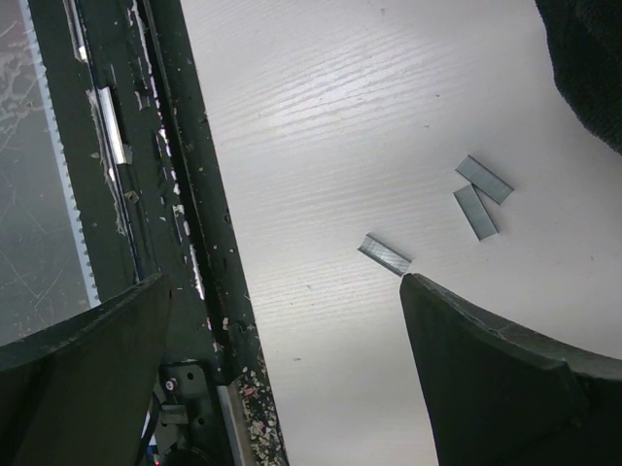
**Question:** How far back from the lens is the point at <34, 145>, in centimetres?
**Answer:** 39

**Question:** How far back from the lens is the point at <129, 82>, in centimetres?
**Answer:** 36

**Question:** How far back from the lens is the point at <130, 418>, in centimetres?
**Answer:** 11

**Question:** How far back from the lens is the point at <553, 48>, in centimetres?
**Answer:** 20

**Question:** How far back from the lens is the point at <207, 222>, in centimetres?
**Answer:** 36

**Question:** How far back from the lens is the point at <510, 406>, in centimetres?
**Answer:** 8

